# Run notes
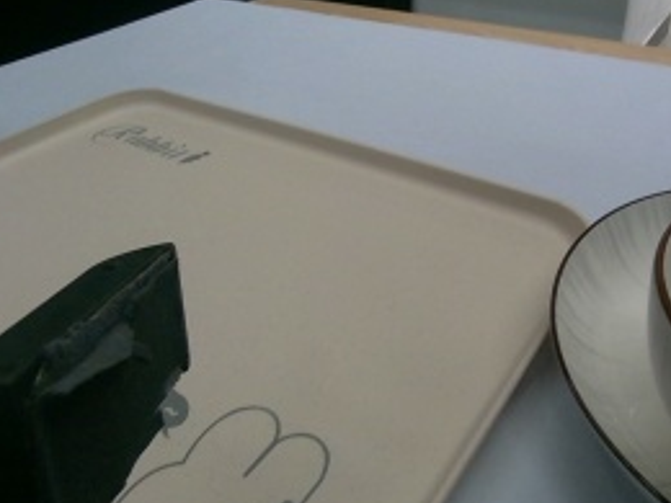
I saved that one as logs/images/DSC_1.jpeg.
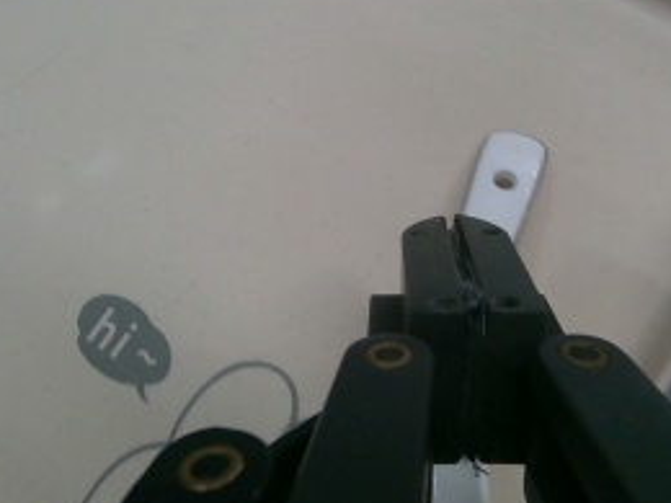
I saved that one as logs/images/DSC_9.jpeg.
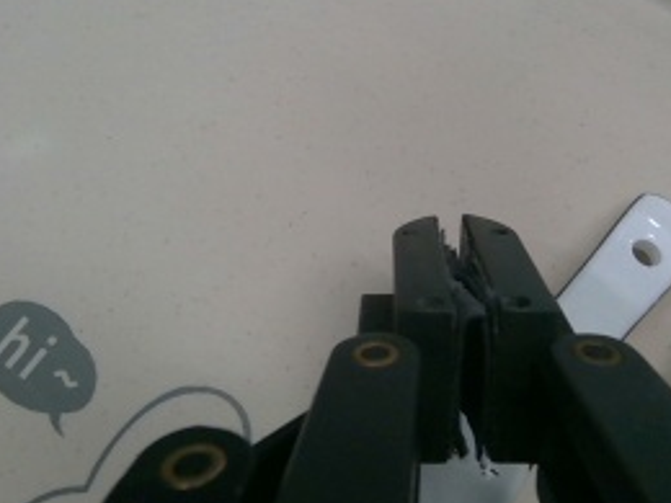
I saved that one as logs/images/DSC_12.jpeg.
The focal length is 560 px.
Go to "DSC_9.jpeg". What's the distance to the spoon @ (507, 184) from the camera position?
150 mm
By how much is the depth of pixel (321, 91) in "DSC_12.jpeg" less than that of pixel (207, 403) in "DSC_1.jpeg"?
68 mm
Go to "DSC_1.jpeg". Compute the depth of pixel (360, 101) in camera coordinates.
412 mm
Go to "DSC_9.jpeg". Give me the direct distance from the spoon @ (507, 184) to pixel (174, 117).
104 mm
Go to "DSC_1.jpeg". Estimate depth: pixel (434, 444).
186 mm
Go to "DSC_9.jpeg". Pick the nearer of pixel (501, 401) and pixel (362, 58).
Pixel (501, 401)
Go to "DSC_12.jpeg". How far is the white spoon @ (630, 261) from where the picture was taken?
119 mm
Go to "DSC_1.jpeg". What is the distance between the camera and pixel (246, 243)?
289 mm
